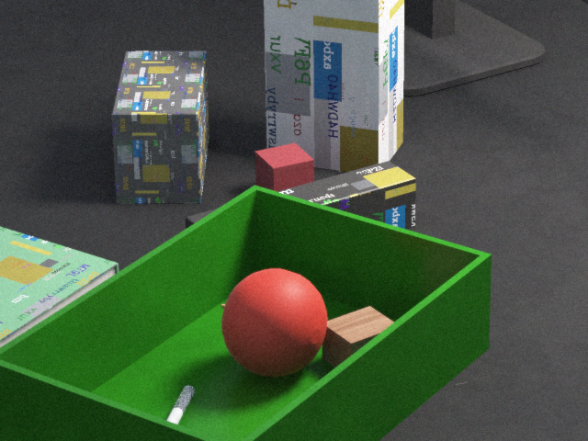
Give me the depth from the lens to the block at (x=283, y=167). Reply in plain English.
In camera coordinates, the block at (x=283, y=167) has a depth of 5.9 feet.
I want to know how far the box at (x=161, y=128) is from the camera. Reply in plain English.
In this image, the depth of the box at (x=161, y=128) is roughly 5.8 feet.
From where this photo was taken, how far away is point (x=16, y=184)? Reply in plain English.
Point (x=16, y=184) has a depth from the camera of 6.1 feet.
